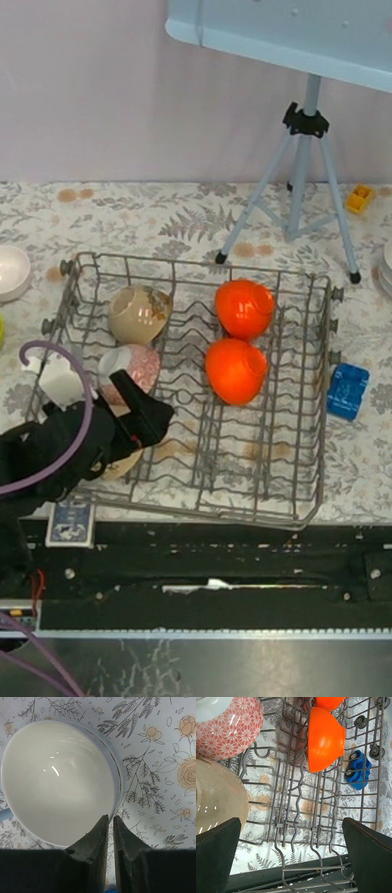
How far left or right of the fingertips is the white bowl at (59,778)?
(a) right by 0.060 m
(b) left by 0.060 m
(b) left by 0.060 m
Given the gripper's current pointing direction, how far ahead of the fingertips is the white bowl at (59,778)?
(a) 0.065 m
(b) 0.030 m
(a) 0.065 m
